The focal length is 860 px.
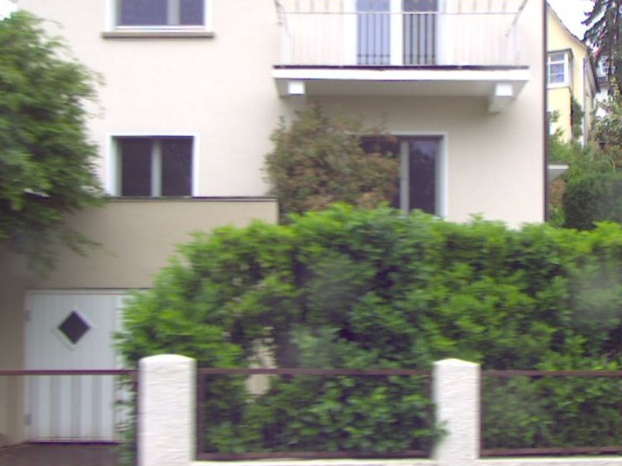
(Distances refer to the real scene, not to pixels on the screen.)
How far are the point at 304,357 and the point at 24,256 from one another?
19.1ft

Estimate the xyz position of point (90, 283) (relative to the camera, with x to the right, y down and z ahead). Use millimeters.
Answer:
(-3064, 686, 12068)

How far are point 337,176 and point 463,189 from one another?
2259 millimetres

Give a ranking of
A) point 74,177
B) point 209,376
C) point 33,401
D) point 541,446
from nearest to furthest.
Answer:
point 209,376 < point 541,446 < point 74,177 < point 33,401

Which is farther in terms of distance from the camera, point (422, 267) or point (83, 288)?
point (83, 288)

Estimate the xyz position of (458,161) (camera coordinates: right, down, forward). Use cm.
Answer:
(239, -110, 1404)

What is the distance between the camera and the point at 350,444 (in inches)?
272

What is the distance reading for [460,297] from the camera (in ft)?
25.0

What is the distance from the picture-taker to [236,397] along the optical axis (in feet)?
23.2

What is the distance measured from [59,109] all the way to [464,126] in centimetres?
628

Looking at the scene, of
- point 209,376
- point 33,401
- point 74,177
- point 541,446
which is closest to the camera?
point 209,376

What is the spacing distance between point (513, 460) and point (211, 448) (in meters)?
2.55

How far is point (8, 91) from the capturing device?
979 centimetres

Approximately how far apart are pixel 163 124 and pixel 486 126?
522cm

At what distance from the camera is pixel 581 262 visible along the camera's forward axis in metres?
7.98

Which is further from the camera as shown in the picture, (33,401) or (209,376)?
(33,401)

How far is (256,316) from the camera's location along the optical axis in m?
7.97

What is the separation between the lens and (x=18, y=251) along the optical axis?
12.1 m

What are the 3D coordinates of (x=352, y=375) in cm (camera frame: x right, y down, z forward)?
(35, 115, 714)

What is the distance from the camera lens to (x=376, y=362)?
720cm

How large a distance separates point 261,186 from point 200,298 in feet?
22.9

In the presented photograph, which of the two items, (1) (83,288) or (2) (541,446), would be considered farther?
(1) (83,288)

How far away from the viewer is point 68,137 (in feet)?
31.3
